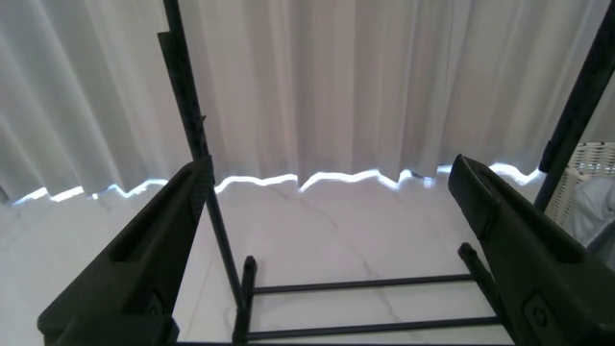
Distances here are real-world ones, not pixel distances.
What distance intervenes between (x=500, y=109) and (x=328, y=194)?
793 mm

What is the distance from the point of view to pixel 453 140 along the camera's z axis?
1372 mm

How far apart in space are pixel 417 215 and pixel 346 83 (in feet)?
1.94

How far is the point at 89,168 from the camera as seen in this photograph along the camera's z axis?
53.71 inches

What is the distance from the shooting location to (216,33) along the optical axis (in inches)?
44.30

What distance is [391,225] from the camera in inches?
46.59

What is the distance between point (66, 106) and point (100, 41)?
0.31 metres

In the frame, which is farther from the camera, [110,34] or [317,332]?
[110,34]

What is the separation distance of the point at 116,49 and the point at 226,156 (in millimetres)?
581

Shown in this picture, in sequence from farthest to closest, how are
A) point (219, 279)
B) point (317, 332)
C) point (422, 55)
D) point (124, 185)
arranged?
1. point (124, 185)
2. point (422, 55)
3. point (219, 279)
4. point (317, 332)

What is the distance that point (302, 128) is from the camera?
4.299 feet

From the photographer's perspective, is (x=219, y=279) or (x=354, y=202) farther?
(x=354, y=202)

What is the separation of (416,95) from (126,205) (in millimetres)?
1307

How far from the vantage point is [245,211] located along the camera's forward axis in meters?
1.28

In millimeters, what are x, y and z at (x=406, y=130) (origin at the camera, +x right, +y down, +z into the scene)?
(421, -187, 1307)

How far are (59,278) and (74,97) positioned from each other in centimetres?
68.3

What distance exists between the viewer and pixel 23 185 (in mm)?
1389

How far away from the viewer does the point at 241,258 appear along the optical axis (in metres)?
1.08

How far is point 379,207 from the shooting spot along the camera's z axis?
50.07 inches

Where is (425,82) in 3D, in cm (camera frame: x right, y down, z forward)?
(46.4, -36.3, 121.4)

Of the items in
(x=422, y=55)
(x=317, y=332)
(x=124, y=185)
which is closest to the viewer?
(x=317, y=332)

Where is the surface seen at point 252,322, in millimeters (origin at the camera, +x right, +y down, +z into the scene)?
(-153, 416, 868)

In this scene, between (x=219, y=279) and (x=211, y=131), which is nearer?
(x=219, y=279)
